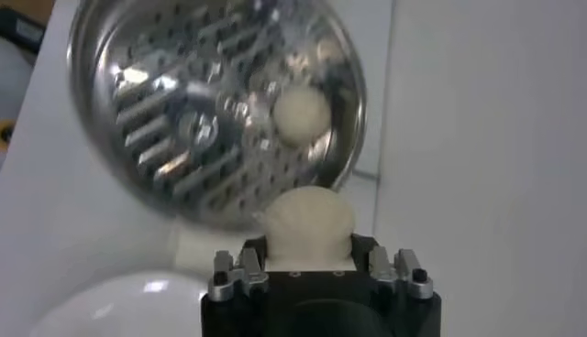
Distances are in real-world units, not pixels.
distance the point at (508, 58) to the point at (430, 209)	29 centimeters.
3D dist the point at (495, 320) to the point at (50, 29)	79 centimeters.
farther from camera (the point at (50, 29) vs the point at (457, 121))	The point at (457, 121).
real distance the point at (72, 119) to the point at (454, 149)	61 centimeters.
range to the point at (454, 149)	54 centimeters.
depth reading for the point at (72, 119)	42 centimeters.
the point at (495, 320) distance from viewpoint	47 centimeters.
